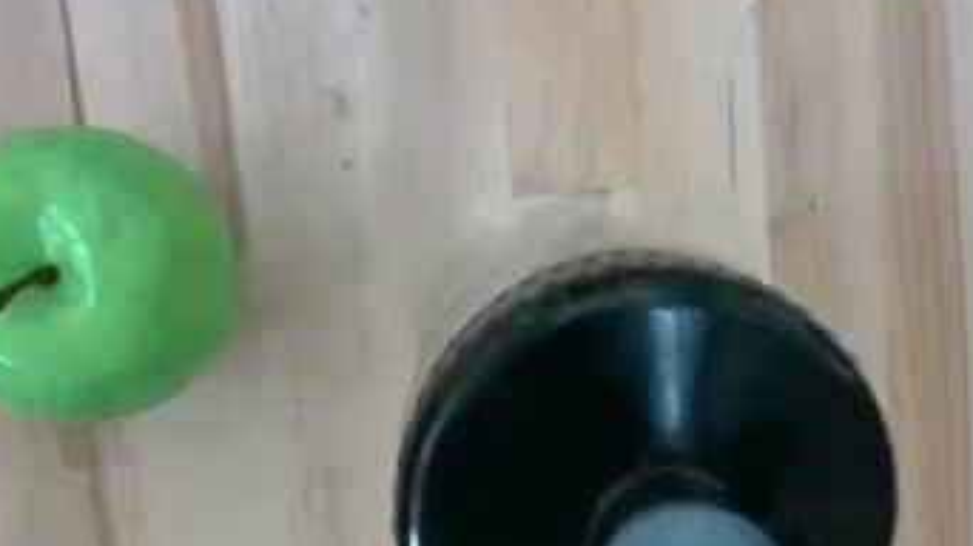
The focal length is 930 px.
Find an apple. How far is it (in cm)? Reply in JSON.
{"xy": [69, 245], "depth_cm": 22.8}
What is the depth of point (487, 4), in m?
0.30
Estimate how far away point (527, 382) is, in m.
0.11
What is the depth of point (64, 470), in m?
0.30
